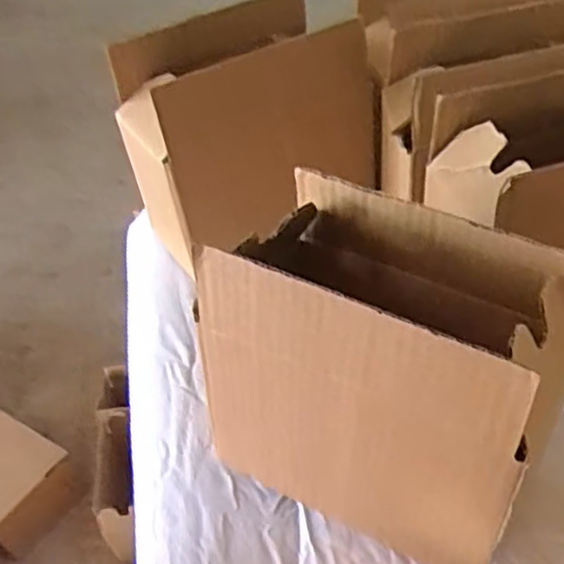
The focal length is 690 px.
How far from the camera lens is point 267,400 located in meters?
0.365

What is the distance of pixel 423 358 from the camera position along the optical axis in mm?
279

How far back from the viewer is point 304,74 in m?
0.525

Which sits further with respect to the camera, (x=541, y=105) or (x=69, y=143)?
(x=69, y=143)

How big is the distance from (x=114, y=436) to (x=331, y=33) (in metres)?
0.755

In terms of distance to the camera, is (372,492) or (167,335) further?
(167,335)

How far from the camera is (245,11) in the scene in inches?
22.33

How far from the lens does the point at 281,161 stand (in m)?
0.622

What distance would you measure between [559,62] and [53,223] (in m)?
1.545

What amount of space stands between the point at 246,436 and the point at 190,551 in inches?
3.17

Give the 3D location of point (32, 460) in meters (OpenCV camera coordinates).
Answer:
(-0.404, 0.291, 1.120)

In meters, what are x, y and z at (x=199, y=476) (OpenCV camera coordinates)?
(-0.054, 0.126, 0.437)

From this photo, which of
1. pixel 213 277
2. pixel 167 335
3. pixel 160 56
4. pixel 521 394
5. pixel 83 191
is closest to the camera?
pixel 521 394

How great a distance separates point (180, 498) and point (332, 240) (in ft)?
0.614

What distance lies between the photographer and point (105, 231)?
1686mm

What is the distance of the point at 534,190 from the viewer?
1.234 feet

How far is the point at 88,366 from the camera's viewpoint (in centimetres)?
137.4

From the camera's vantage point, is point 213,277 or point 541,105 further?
point 541,105

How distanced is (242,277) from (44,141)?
187.1 cm

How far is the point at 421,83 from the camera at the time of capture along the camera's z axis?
455 mm

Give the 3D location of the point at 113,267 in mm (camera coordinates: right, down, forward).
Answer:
(-378, -27, 1601)

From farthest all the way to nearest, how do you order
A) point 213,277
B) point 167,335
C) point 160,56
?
point 160,56 > point 167,335 > point 213,277

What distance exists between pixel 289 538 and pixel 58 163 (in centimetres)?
173.7
